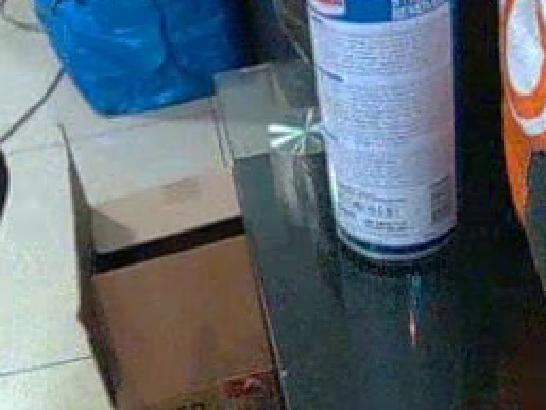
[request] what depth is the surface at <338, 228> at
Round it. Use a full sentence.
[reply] The estimated depth of the surface at <338, 228> from the camera is 41 centimeters.
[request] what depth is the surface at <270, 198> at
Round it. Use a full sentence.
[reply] The estimated depth of the surface at <270, 198> from the camera is 47 centimeters.
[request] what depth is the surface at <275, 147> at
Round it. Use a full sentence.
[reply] The estimated depth of the surface at <275, 147> from the camera is 50 centimeters.
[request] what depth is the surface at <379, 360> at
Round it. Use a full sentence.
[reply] The estimated depth of the surface at <379, 360> from the camera is 38 centimeters.
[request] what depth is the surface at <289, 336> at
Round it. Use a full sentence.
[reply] The estimated depth of the surface at <289, 336> from the camera is 40 centimeters.
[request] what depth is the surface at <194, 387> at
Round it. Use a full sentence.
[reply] The estimated depth of the surface at <194, 387> from the camera is 79 centimeters.
